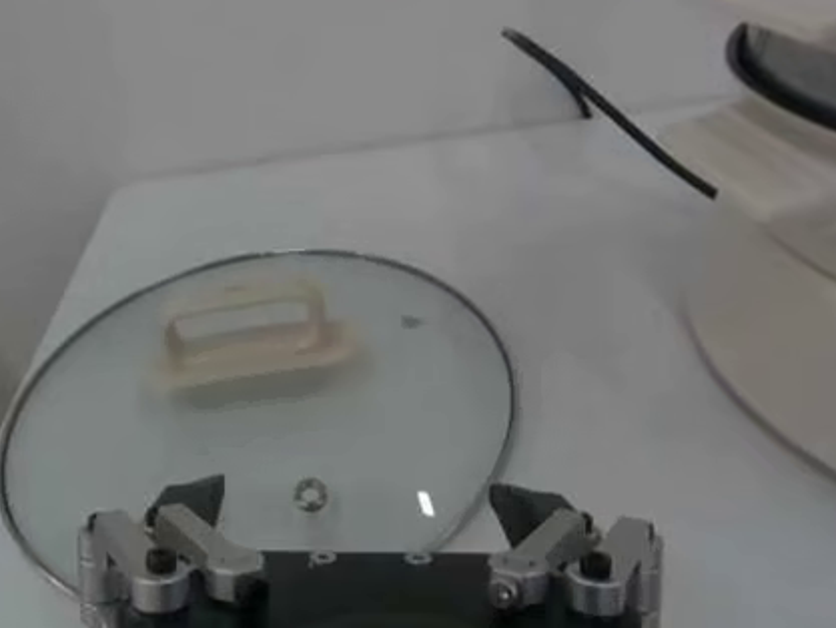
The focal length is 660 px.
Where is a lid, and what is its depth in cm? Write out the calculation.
Position in the image: (301, 374)
Edges: (2, 442), (512, 382)
Span in pixels = √((512 − 2)² + (442 − 382)²) = 514 px
Physical span ≈ 27.9 cm
Depth = focal length × physical span ÷ span in pixels = 660 × 27.9 ÷ 514 = 35.8 cm
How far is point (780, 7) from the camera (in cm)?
20.6
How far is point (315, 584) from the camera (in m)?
0.154
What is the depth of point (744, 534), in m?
0.273
